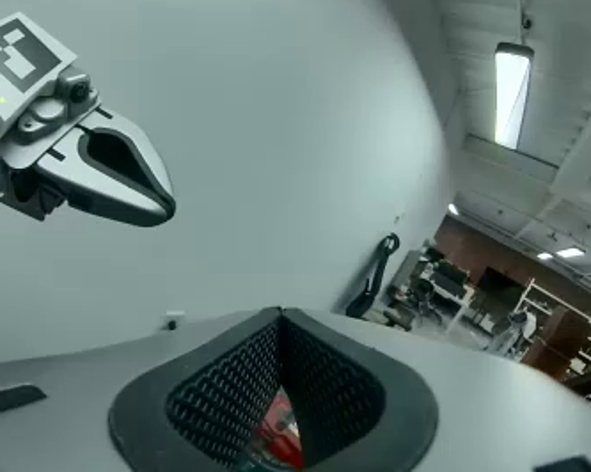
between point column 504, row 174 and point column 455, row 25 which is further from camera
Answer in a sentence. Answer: Of point column 504, row 174 and point column 455, row 25, the one sitting further away is point column 504, row 174.
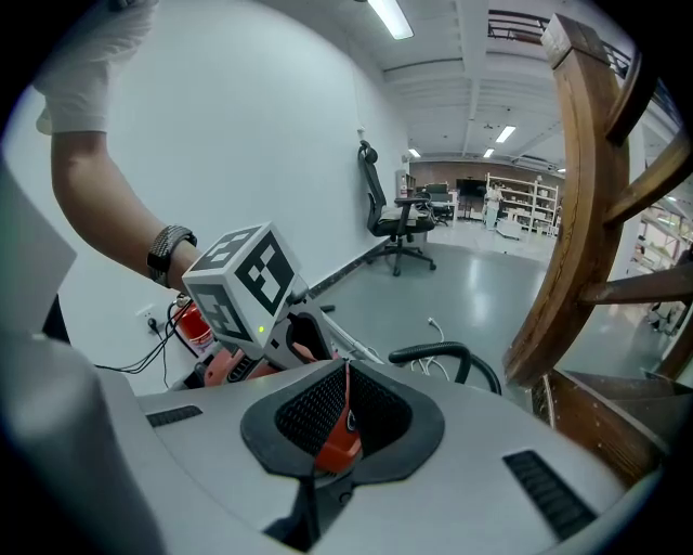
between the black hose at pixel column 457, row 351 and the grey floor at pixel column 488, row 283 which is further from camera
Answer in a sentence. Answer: Of the black hose at pixel column 457, row 351 and the grey floor at pixel column 488, row 283, the one sitting further away is the grey floor.
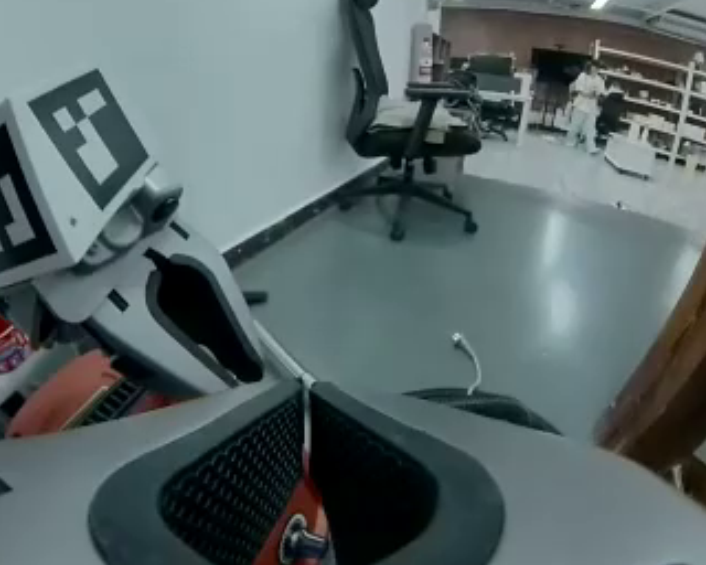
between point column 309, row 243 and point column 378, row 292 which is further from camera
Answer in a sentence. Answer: Of point column 309, row 243 and point column 378, row 292, the one sitting further away is point column 309, row 243.
